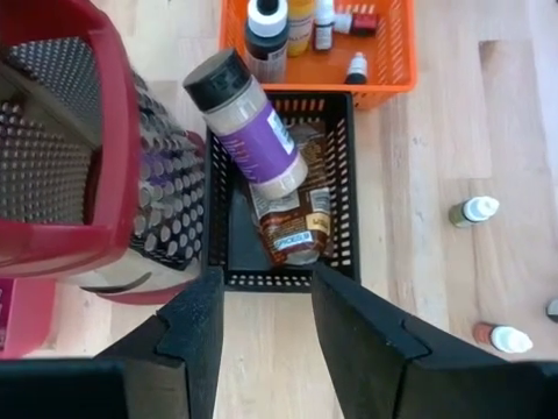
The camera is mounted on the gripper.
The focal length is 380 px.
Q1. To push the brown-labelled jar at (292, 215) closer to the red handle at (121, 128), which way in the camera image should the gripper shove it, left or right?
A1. Left.

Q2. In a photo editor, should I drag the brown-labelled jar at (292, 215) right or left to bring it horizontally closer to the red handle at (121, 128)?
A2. Left.

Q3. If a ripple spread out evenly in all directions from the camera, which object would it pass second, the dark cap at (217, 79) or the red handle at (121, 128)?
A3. The dark cap.

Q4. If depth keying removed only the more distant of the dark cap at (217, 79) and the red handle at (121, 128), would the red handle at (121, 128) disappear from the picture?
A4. No.

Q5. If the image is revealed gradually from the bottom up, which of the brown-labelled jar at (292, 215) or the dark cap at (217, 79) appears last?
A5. The dark cap.

